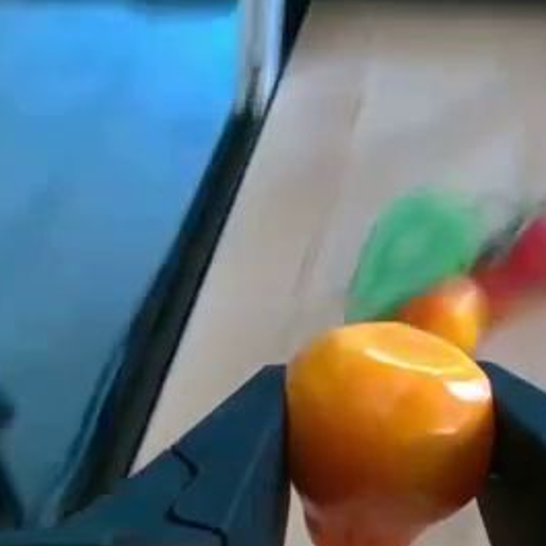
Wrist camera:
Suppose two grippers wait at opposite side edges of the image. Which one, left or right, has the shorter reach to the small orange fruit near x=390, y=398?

right

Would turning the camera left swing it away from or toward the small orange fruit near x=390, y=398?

away from

